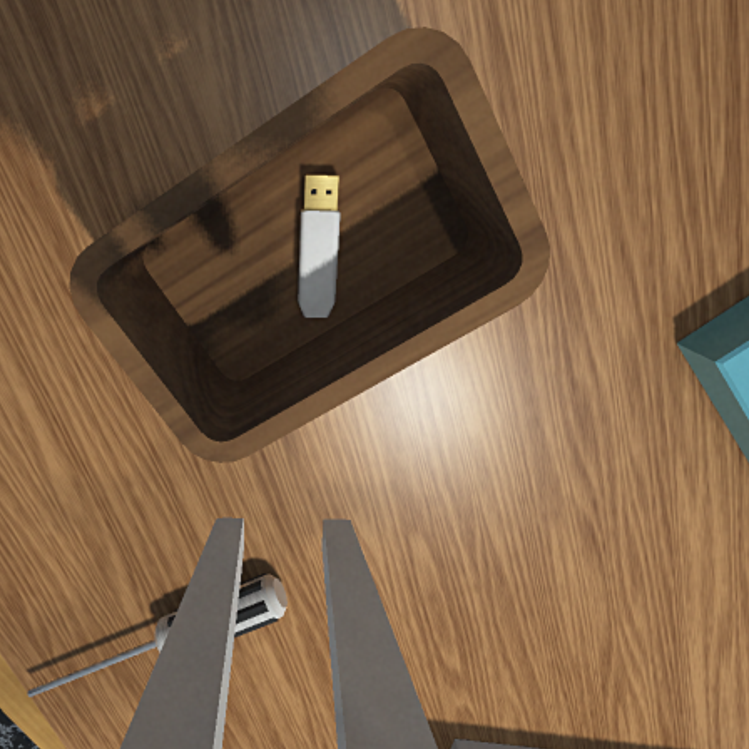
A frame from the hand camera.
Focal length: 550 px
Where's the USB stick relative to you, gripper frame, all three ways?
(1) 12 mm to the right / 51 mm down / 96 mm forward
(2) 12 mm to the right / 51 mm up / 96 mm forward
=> (2)
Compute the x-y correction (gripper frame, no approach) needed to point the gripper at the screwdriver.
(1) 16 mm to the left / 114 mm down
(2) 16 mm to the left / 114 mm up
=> (1)
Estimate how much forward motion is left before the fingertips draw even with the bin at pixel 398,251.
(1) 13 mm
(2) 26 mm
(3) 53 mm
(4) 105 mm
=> (4)
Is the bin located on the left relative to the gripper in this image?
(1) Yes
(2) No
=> (2)
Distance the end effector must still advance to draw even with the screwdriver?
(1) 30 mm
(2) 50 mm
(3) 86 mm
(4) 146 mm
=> (3)
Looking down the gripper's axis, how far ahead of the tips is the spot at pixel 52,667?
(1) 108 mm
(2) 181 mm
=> (1)
